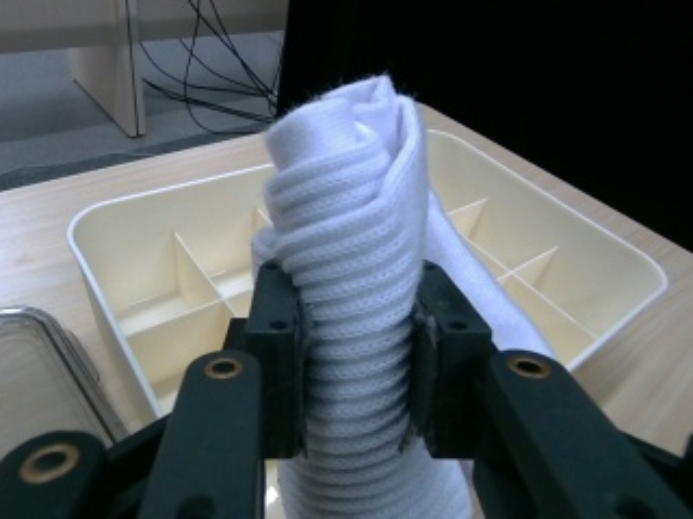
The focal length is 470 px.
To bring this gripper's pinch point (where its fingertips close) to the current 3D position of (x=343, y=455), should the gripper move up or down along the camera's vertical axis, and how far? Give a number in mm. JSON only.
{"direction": "down", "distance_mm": 29}

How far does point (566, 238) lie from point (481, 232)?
62 mm

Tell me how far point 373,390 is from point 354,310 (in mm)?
15

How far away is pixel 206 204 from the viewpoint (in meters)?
0.274

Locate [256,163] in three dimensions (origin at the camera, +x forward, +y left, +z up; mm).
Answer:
(441, 86, 91)

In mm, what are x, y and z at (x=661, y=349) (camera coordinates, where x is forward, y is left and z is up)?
(359, -229, -66)

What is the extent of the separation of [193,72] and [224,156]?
1.748 m

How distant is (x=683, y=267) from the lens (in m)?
0.449

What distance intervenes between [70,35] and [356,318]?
1.523m

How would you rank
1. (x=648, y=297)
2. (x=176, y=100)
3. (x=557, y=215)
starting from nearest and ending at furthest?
(x=648, y=297) < (x=557, y=215) < (x=176, y=100)

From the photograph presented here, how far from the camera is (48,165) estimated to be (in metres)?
1.415

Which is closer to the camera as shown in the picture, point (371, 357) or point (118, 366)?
point (371, 357)

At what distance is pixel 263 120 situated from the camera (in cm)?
182.2

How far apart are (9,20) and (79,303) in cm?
127.9

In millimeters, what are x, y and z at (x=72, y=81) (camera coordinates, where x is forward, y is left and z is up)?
(1843, 1129, 738)

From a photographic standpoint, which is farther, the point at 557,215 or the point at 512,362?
the point at 557,215

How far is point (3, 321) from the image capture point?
254 millimetres

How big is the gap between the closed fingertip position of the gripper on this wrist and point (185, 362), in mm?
169

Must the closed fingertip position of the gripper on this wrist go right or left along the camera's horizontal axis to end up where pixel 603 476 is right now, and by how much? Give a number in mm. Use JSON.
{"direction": "right", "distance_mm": 26}

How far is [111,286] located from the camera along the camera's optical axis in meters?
0.261

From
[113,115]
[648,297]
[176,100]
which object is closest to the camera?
[648,297]

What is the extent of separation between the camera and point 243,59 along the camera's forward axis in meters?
2.061

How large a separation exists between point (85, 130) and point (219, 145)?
144.2 centimetres

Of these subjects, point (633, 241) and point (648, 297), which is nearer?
point (648, 297)

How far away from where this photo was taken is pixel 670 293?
1.358 ft

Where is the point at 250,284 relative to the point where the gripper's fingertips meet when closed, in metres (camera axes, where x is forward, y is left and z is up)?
(0.200, 0.066, -0.009)

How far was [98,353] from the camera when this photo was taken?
254 mm
